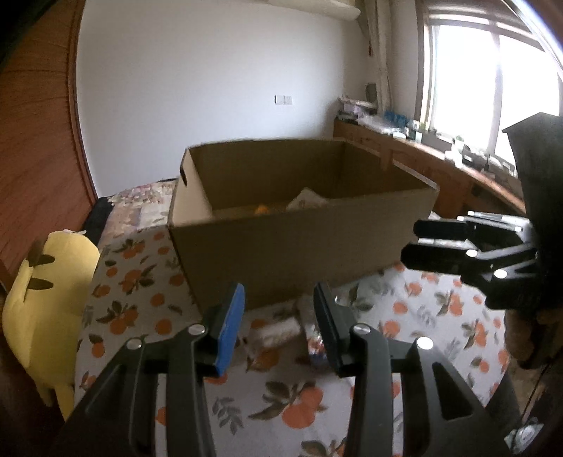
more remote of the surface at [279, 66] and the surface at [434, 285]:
The surface at [279, 66]
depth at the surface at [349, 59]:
64.8 inches
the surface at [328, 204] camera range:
6.6 inches
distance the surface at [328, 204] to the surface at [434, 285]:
8.9 inches
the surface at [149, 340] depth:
7.0 inches
